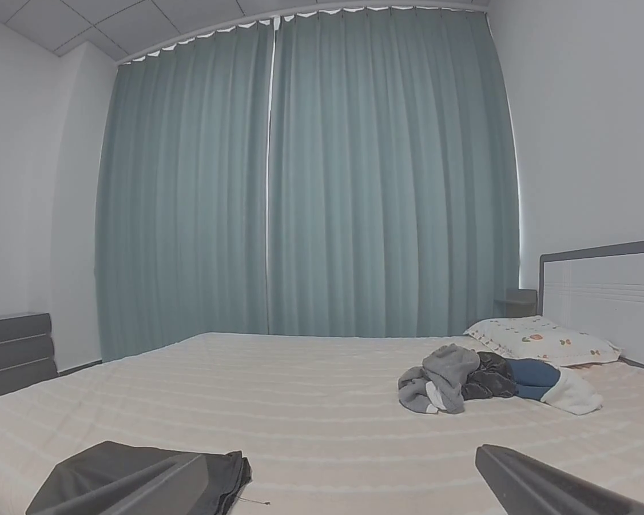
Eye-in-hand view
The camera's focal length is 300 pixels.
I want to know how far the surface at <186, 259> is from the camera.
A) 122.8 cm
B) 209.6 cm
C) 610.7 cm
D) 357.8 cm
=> B
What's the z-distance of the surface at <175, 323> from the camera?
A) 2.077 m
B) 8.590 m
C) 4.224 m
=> A
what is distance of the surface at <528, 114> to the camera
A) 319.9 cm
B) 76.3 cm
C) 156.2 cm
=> C
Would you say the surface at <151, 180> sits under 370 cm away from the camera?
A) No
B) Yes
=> B
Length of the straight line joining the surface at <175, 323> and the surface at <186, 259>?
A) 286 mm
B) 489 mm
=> B
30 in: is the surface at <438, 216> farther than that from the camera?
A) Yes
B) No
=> A
